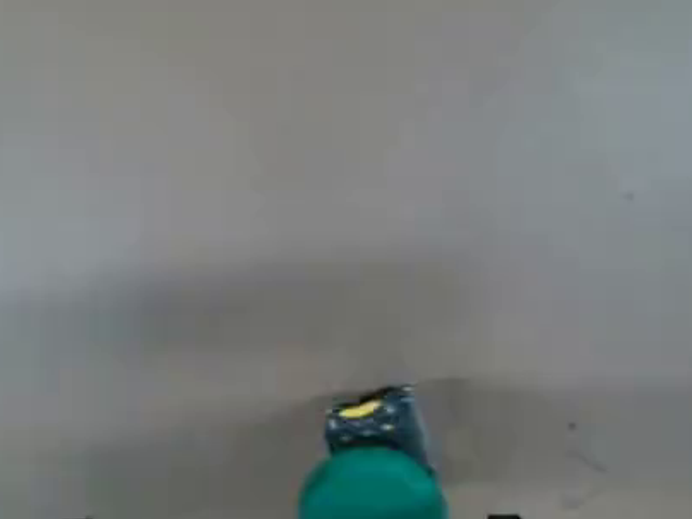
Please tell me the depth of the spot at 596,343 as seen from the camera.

Its depth is about 23.1 centimeters.

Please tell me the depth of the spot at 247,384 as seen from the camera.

Its depth is about 24.5 centimeters.

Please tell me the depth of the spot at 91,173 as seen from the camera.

Its depth is about 24.7 centimeters.

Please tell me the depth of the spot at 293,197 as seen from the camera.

Its depth is about 23.9 centimeters.

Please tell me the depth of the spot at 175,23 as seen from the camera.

Its depth is about 24.1 centimeters.

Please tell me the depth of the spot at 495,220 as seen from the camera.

Its depth is about 23.2 centimeters.

